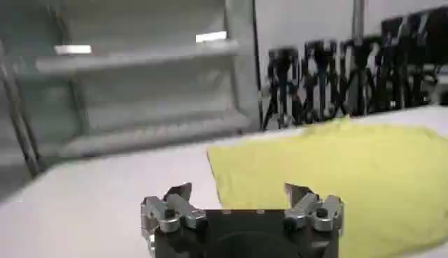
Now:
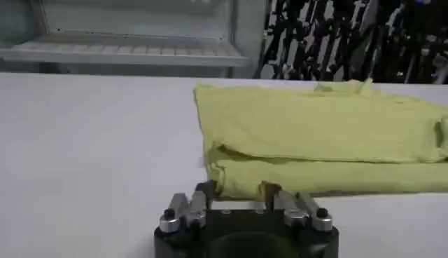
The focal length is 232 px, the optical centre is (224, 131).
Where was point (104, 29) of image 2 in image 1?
[132, 119]
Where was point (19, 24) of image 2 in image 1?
[70, 129]
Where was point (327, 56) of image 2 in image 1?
[322, 102]
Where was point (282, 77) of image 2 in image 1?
[286, 126]
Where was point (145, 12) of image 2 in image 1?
[163, 99]
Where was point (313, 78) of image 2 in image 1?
[313, 122]
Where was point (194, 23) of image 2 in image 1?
[203, 99]
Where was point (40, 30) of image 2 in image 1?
[84, 128]
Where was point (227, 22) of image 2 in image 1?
[229, 92]
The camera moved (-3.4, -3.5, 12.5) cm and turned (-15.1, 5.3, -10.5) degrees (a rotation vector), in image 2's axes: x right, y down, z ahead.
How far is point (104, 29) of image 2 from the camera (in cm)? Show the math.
In image 1: (132, 119)
Lens distortion: small
Without the rotation = (132, 119) rotated by (15.1, -5.3, 10.5) degrees = (110, 33)
Parallax in x = 110 - 104 = 6 px, too small to triangulate
Estimated depth ≈ 114.0 cm
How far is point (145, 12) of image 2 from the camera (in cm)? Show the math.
In image 1: (163, 99)
Lens distortion: small
Without the rotation = (163, 99) rotated by (15.1, -5.3, 10.5) degrees = (147, 17)
Parallax in y = 17 - 12 = 5 px, too small to triangulate
Estimated depth ≈ 113.9 cm
